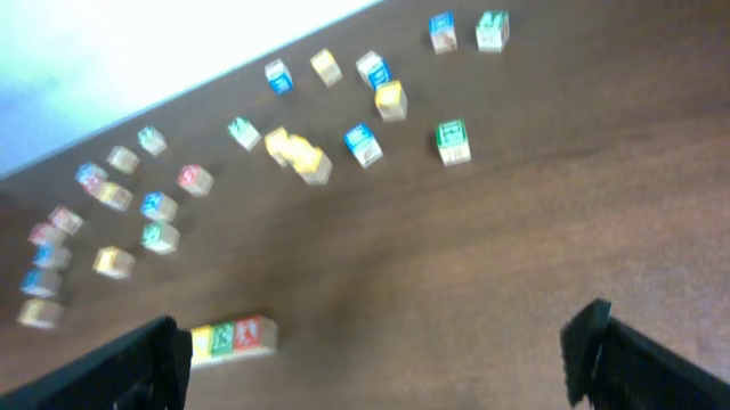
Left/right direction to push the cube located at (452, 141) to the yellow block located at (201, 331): left.
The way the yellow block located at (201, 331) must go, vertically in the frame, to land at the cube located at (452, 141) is up.
